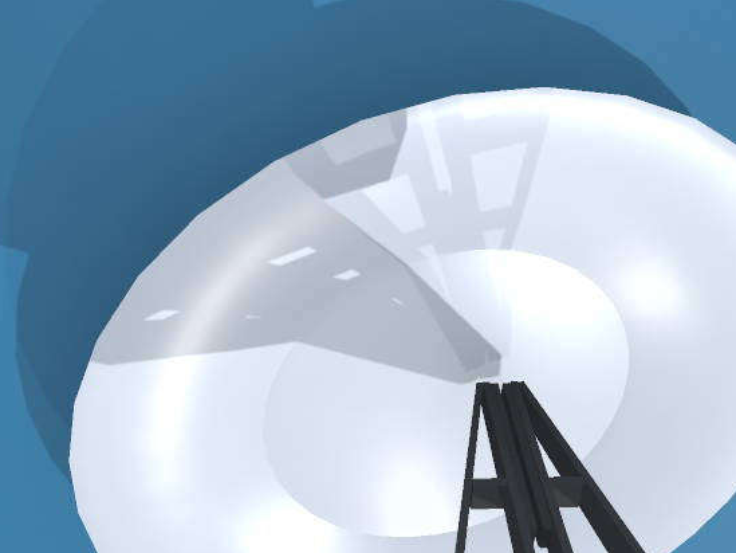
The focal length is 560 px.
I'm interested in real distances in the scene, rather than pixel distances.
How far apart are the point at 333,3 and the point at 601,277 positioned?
0.079m

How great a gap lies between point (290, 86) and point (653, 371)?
0.109 m

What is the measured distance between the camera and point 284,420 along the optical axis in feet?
0.423

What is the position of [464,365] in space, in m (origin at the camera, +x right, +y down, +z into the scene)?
(0.022, 0.021, 0.130)

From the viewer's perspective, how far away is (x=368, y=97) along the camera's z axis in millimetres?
99

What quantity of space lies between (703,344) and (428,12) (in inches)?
3.85

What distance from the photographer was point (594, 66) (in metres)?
0.103

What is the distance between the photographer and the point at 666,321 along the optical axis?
12.9 cm

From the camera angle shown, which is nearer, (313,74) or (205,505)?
(313,74)

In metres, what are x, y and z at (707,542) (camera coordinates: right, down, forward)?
(0.120, 0.094, 0.199)

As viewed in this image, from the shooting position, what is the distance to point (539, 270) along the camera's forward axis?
12.0 cm

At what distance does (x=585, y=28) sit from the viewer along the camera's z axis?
99mm

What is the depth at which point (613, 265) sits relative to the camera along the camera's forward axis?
11.9 cm

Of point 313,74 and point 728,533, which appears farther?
point 728,533

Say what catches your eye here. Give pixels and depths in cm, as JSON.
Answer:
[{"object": "plate", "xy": [420, 293], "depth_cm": 11.8}]

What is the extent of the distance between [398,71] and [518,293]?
54 mm

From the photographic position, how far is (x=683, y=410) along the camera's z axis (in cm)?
14.2
